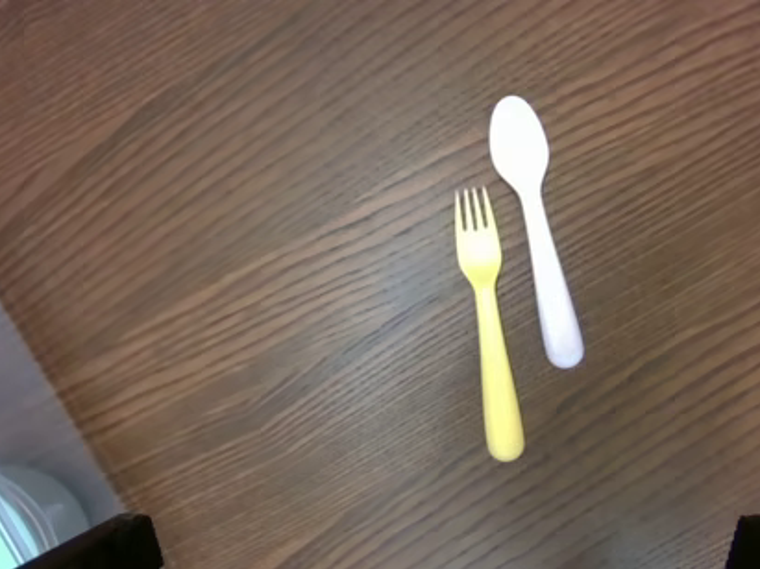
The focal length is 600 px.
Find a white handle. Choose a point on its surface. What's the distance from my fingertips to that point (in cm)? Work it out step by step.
Where the fingertips would meet: pixel (431, 550), depth: about 9.5 cm
White handle: pixel (555, 305), depth: about 35.1 cm
Forward = object depth - fingertip depth = 35.1 - 9.5 = 25.6 cm
Right of the fingertips: about 7.2 cm
Down from the fingertips: about -4.9 cm
Distance = sqrt(forward^2 + right^2 + down^2) = sqrt(25.6^2 + 7.2^2 + (-4.9)^2) = 27.0 cm
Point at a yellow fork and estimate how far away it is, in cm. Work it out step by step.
Pixel: (478, 239)
Edge pixels: (469, 190), (511, 458)
Size in the image = sqrt((511 - 469)^2 + (458 - 190)^2) = 271 px
Physical size: about 16.2 cm
Depth = focal length * physical size / size in the image = 600 * 16.2 / 271 = 35.9 cm
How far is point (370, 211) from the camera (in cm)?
36.5
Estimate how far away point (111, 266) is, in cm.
37.5
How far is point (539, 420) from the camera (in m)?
0.36
